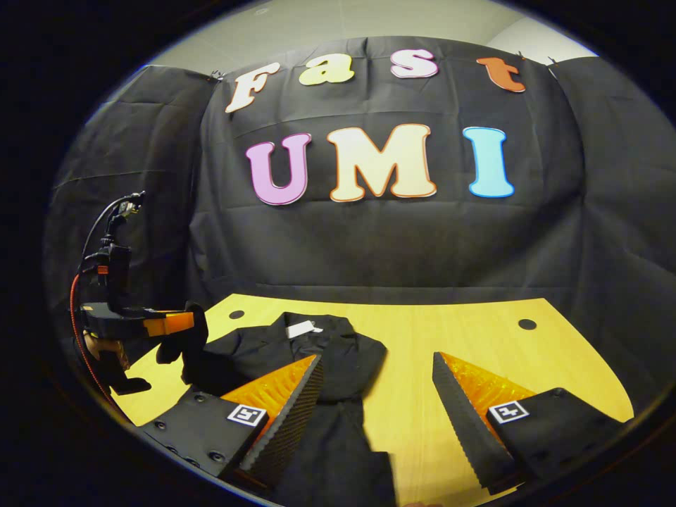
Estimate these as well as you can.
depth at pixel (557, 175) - 20.8 inches
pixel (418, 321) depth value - 21.0 inches
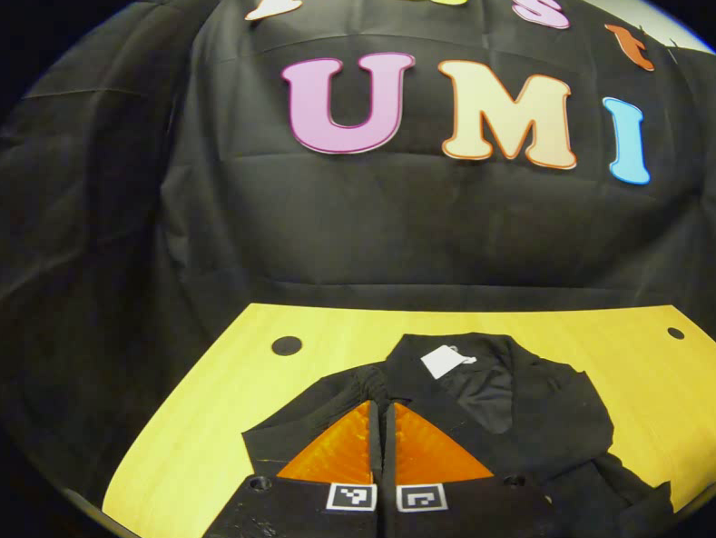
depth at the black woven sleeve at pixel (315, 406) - 12.2 inches
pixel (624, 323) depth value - 15.8 inches
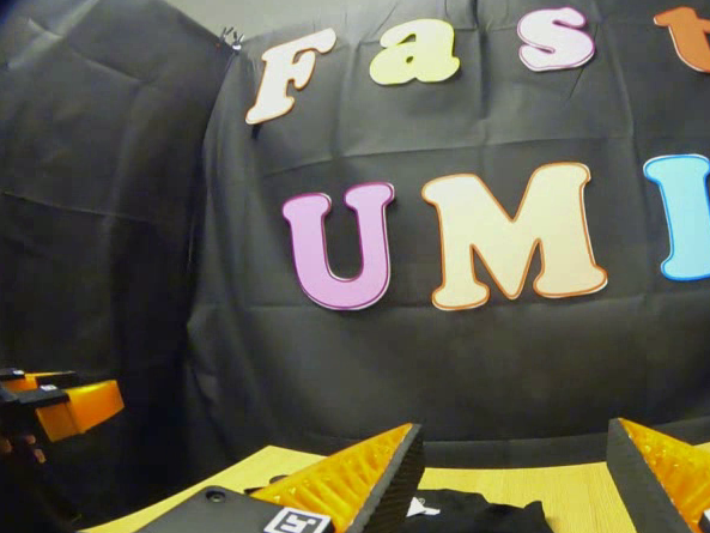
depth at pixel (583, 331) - 25.4 inches
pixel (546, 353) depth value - 26.6 inches
